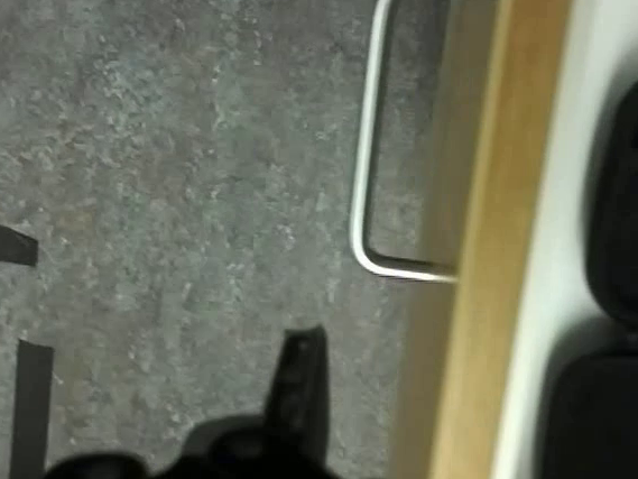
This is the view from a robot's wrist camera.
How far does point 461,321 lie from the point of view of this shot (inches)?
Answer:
8.9in.
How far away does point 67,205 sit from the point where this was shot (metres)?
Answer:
1.096m.
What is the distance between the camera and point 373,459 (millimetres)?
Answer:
1153mm.
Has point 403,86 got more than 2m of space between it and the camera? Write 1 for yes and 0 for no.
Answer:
0
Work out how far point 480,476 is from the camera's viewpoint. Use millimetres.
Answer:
239mm.
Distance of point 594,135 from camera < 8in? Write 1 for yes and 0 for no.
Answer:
0
